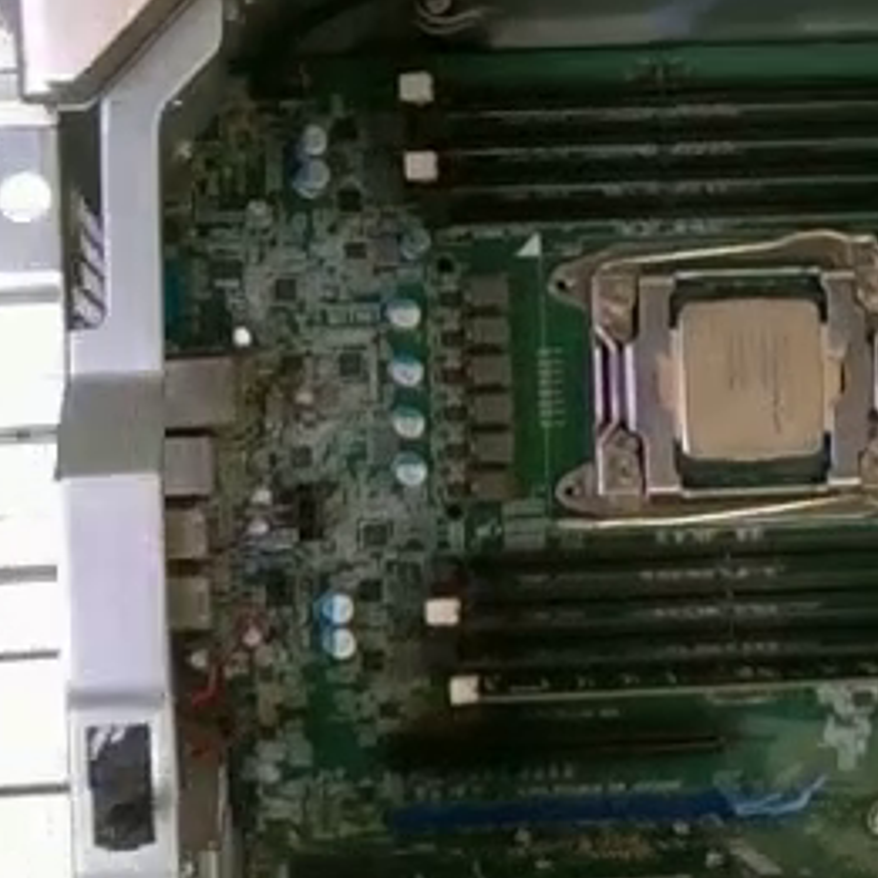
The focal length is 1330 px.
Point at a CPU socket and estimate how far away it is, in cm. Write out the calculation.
Pixel: (741, 378)
Edges: (735, 242), (744, 518)
Size in pixels = sqrt((744 - 735)^2 + (518 - 242)^2) = 276 px
Real size: about 7.4 cm
Depth = focal length * real size / size in pixels = 1330 * 7.4 / 276 = 35.7 cm
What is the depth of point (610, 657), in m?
0.355
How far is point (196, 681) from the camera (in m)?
0.349
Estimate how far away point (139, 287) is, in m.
0.223
